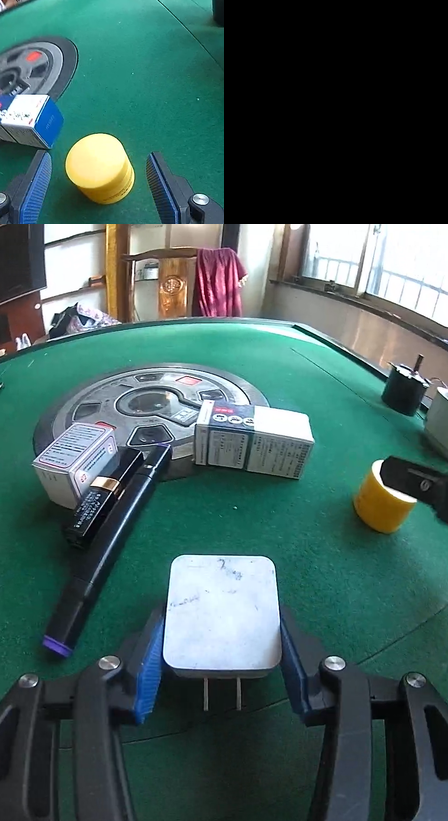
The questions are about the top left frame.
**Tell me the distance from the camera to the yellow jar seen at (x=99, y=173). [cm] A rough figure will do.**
about 13 cm

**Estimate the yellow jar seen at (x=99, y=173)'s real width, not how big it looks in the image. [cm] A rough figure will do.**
about 4 cm

